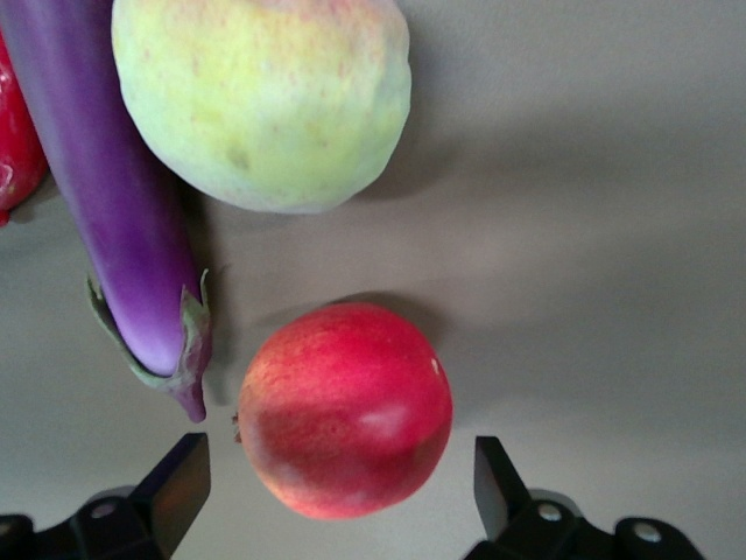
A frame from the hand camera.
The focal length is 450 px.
[request] From the hand camera, give the red fruit located at [345, 408]'s vertical offset from the gripper centerline. (in centimeters)
[reply] up: 2.2
[request] How far is the red fruit located at [345, 408] from me, looking through this camera, in centimeters? Number only.
[reply] 14.2
